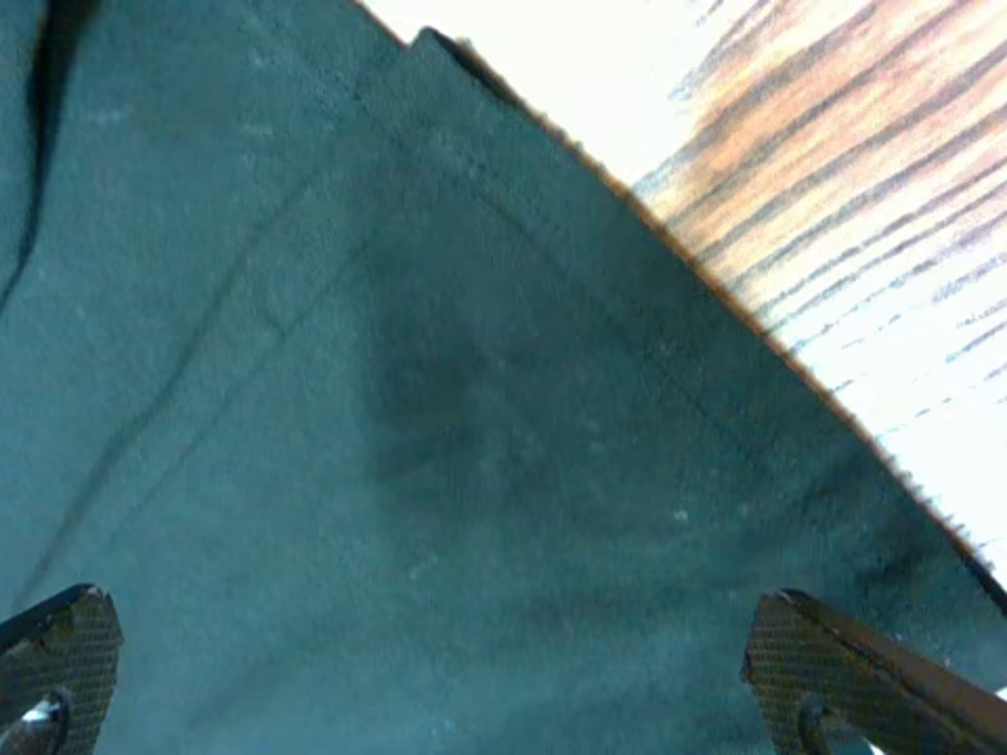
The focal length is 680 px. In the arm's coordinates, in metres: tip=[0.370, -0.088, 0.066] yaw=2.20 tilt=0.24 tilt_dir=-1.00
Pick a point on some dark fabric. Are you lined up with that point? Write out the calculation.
Dark fabric: pixel (277, 365)
Spot straight below the gripper: (510, 400)
Gap right in the picture ≈ -0.059 m
Gap up in the picture ≈ 0.002 m
Picture right, in the arm's axes = (cos(yaw), sin(yaw)) = (cos(2.20), sin(2.20)) = (-0.589, 0.808)
Picture up, in the arm's axes = (-sin(yaw), cos(yaw)) = (-0.808, -0.589)
Move = gap right × picture right + gap up × picture up = -0.059 × (-0.589, 0.808) + 0.002 × (-0.808, -0.589) = (0.033, -0.049) m
Target = tip + move = (0.370, -0.088) + (0.033, -0.049) = (0.403, -0.137) m
Distance to move = √(0.033² + (-0.049)²) = 0.059 m
Lined up (within 0.02 m)? 0.059 ≥ 0.02, so no
